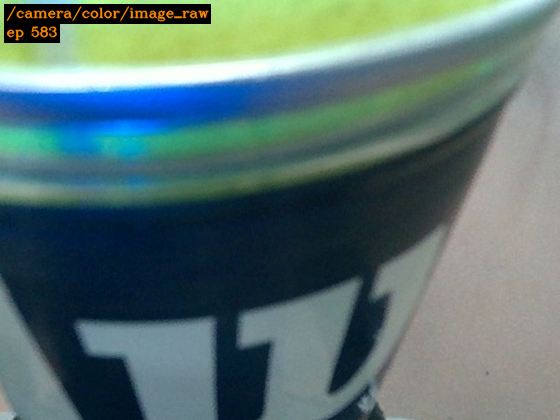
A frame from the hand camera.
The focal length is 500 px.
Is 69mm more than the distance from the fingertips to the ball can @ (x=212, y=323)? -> No.
